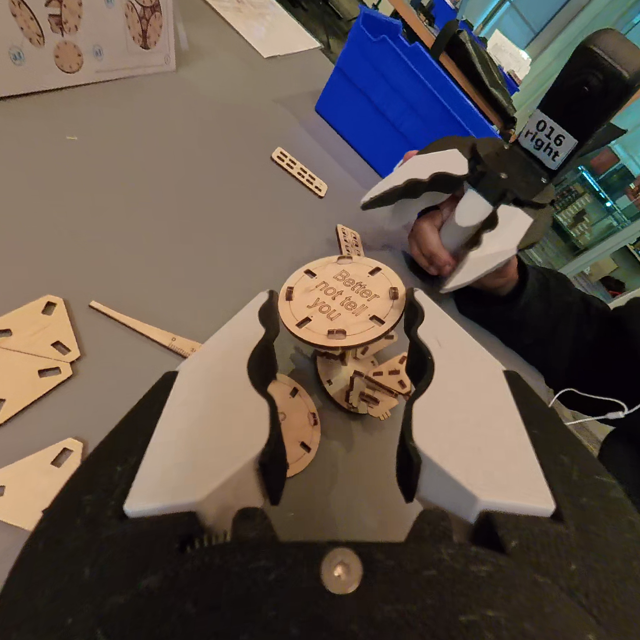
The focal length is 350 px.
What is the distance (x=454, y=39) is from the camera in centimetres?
128.9

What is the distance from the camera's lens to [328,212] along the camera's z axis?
0.314 meters

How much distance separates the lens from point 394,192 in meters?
0.222

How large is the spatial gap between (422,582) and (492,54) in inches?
109.51

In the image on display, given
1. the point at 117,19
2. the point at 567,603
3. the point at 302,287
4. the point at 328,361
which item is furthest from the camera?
the point at 117,19

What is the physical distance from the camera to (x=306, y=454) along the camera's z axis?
0.171m

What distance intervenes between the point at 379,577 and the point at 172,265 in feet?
0.581

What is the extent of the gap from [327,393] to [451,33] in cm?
158.5

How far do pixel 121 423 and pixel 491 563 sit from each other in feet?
0.249

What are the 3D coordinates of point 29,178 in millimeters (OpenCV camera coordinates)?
(-130, -63, 173)

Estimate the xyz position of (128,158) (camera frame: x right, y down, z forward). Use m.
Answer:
(-0.108, -0.092, 0.213)

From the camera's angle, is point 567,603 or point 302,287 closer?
point 567,603

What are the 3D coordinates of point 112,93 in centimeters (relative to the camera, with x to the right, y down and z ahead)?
(-12.7, -14.0, 23.5)

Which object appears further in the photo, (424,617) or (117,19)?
(117,19)

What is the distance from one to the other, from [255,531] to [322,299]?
3.89 inches

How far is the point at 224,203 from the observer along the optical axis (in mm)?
240

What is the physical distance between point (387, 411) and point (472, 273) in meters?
0.098

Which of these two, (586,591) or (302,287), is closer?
(586,591)

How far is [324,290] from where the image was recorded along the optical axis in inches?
5.87

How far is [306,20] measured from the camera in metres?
3.232

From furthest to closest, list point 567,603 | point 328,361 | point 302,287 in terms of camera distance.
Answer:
point 328,361, point 302,287, point 567,603

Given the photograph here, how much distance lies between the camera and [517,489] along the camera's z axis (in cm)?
6.1

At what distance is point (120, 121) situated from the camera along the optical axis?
0.741 feet
